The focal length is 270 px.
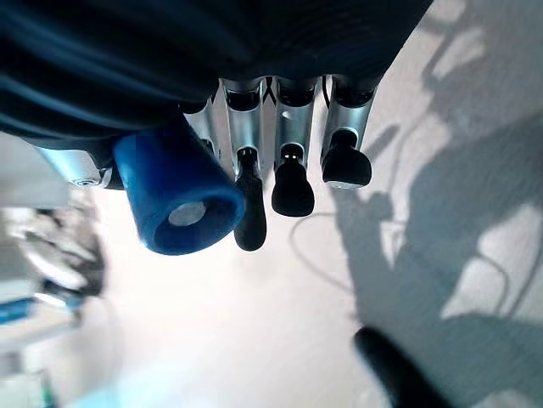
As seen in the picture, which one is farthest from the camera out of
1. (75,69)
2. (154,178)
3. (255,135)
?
(255,135)

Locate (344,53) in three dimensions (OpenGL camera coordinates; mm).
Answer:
(20, 38, -63)

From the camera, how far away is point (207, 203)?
7.7cm

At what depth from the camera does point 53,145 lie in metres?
0.06

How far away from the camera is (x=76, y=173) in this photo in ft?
0.23

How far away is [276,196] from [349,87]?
61 mm

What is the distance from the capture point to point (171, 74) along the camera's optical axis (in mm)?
46

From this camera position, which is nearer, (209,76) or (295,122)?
(209,76)

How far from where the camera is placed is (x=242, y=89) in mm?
103

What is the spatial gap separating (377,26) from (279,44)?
21 mm

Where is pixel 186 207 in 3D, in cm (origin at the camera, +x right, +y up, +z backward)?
(-2.0, 0.2, -7.3)

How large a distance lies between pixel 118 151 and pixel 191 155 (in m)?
0.02

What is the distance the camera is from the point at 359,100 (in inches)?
4.25

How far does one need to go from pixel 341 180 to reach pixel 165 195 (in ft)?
0.27

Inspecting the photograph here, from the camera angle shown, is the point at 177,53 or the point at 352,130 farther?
the point at 352,130

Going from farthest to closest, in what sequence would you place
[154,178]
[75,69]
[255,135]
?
1. [255,135]
2. [154,178]
3. [75,69]

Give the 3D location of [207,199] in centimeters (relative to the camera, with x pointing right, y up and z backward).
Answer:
(-1.5, 0.5, -7.7)

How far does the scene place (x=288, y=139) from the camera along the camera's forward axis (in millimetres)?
136

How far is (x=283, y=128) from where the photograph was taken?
13.3 cm

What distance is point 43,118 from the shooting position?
0.04 metres

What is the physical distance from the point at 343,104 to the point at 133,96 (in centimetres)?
9.5

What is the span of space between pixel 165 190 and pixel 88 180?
0.03 metres
